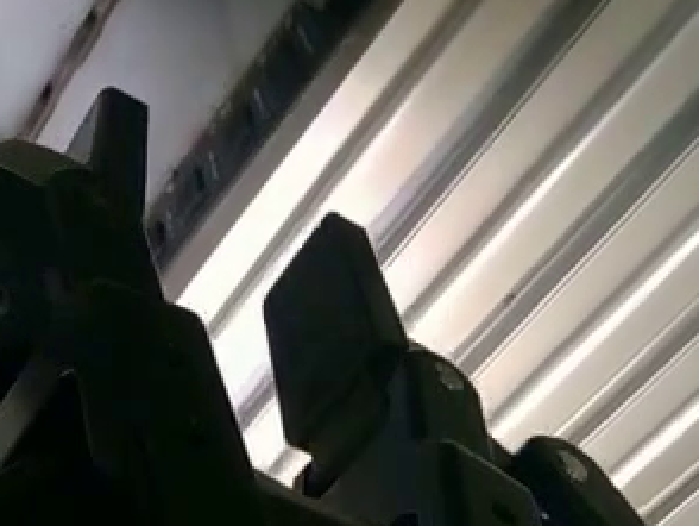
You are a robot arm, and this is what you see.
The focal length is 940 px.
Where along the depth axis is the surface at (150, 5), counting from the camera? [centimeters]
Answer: 18.0 centimeters
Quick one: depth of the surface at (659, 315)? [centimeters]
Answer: 24.8 centimeters
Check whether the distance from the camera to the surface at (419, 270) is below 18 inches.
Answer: Yes
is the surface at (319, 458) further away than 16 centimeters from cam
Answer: No
